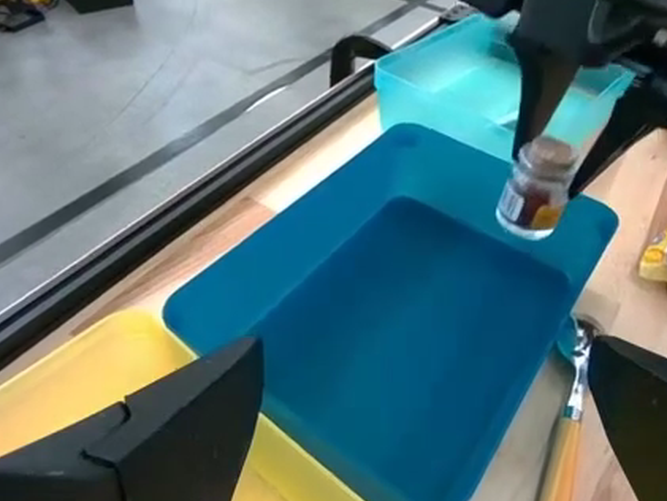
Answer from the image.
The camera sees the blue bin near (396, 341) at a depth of 13.6 inches.
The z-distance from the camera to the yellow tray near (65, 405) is 11.0 inches.
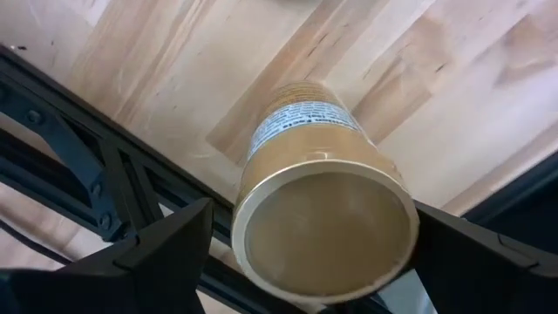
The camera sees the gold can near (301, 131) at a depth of 3.7 inches.
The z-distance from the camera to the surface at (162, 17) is 6.2 inches.
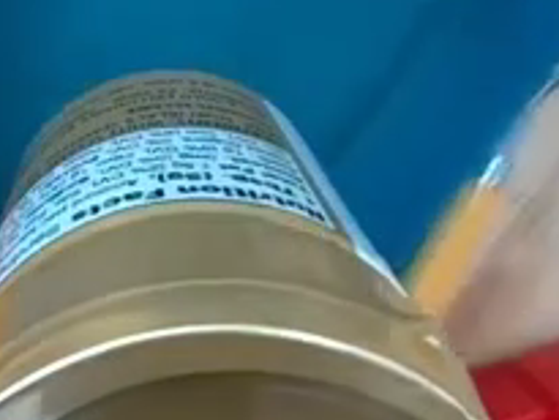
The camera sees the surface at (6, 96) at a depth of 10.5 inches.
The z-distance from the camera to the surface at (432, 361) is 3.1 inches.
